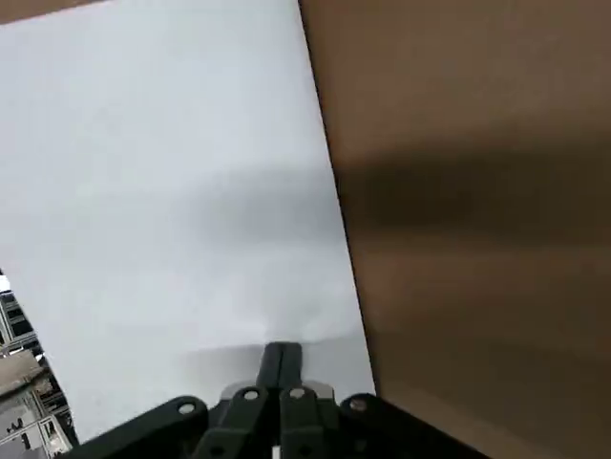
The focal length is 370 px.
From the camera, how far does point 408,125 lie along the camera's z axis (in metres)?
0.123

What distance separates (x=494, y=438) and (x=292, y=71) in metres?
0.149

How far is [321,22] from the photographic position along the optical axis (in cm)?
13.1

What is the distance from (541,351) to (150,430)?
11.4cm

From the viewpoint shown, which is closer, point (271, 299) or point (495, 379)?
point (495, 379)

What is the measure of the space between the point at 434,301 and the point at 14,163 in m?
0.172

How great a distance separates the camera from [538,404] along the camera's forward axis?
0.116 metres

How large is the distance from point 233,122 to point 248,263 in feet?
0.181

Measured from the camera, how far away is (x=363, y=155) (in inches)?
5.37

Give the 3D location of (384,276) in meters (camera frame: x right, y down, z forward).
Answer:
(0.031, 0.018, 0.146)

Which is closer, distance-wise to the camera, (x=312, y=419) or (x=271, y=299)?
(x=312, y=419)

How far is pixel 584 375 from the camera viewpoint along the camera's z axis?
0.105m

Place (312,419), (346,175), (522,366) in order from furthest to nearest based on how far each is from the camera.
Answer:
(346,175), (522,366), (312,419)

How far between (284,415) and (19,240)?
0.443 ft

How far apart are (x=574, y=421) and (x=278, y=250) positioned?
11.1cm

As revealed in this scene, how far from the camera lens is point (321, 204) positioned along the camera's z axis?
14.3cm

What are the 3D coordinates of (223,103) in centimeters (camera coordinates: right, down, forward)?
(-3.0, -4.7, 13.5)

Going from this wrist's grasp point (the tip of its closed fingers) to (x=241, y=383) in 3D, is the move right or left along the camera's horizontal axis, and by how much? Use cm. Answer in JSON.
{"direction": "left", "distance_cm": 2.1}

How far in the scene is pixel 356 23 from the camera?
124 millimetres

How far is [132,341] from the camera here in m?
0.163

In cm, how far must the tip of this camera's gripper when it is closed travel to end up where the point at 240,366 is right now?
2.3

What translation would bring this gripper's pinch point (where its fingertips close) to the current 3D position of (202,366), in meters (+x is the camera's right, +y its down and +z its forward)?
(-0.038, 0.006, 0.008)

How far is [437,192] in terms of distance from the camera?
0.123 metres

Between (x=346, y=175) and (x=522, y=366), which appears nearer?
(x=522, y=366)

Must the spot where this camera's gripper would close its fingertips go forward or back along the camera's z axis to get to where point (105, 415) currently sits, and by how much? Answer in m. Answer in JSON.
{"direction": "forward", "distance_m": 0.019}

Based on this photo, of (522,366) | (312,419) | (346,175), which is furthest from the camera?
(346,175)

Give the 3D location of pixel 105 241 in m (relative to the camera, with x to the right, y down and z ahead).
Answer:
(-0.083, 0.004, 0.152)
